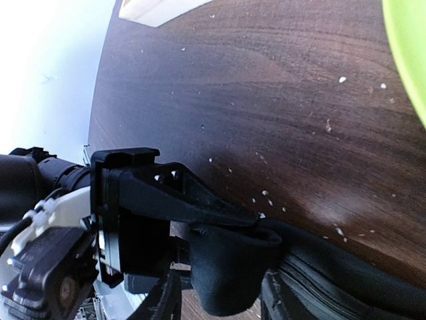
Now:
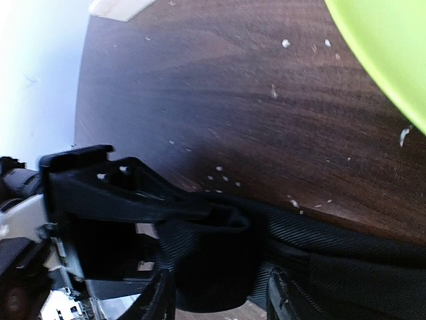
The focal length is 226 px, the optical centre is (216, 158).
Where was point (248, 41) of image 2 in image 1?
[303, 70]
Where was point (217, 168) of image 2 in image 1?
[263, 192]
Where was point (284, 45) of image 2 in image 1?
[341, 81]
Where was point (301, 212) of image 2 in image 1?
[345, 239]
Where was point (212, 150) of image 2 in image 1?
[258, 174]
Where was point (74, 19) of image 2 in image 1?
[94, 18]
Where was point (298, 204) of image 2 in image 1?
[343, 232]
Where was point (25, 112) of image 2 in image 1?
[38, 108]
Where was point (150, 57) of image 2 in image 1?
[186, 69]
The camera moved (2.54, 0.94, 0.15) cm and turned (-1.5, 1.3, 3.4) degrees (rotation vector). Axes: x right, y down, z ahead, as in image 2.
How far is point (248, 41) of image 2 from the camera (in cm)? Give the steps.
Same point in image 1: (303, 70)
Lens distortion: too large to triangulate
Depth ≈ 11.1 cm
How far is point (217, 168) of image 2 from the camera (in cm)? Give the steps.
Same point in image 1: (263, 192)
Lens distortion: small
Corrected for the turn = (263, 192) rotated by (1.5, -1.3, -3.4) degrees = (259, 183)
Shift in x = 259 − 217 = 42 px
Pixels from centre = 259 − 216 = 43 px
Depth = (focal length × move right − pixels from centre × move ahead) / shift = (226 × 2.54 − 43 × 0.15) / 42 = (574.04 − 6.45) / 42 = 567.59 / 42 = 13.5 cm
